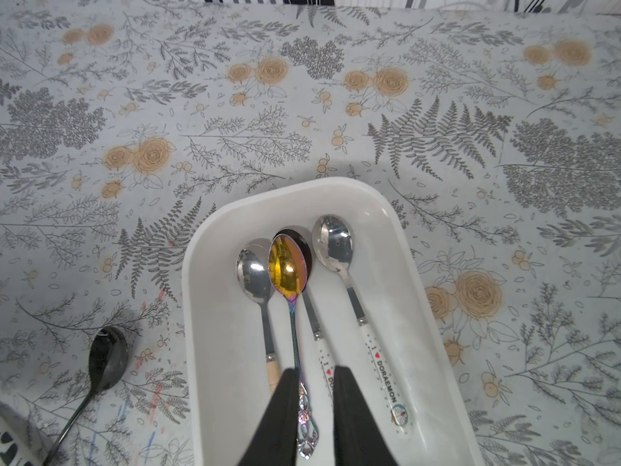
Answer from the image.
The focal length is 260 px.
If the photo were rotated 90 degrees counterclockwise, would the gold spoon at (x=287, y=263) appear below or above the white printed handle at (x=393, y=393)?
Below

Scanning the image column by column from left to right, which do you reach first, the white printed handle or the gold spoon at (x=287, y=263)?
The gold spoon

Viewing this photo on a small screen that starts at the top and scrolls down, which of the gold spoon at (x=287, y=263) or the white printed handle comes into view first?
The gold spoon

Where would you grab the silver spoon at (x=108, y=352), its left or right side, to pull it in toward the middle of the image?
Right

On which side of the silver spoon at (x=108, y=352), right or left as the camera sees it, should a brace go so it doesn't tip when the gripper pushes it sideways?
Left

